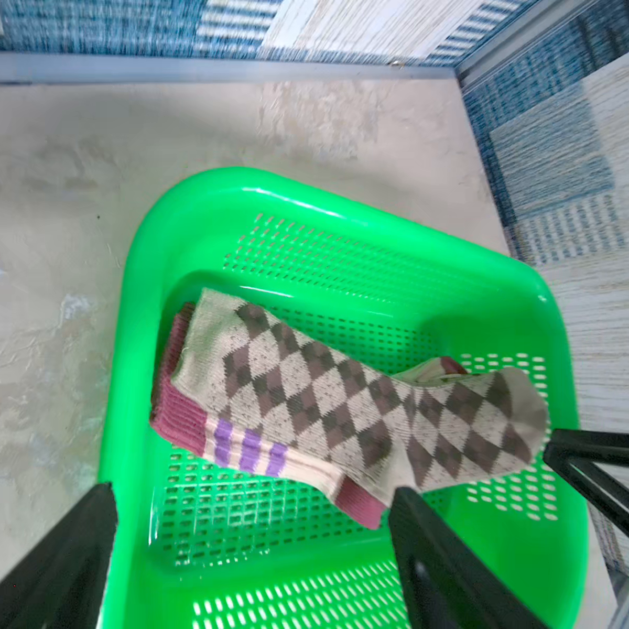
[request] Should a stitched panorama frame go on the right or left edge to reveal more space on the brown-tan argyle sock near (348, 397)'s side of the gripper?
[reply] Right.
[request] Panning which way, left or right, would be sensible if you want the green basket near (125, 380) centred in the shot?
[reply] Left.
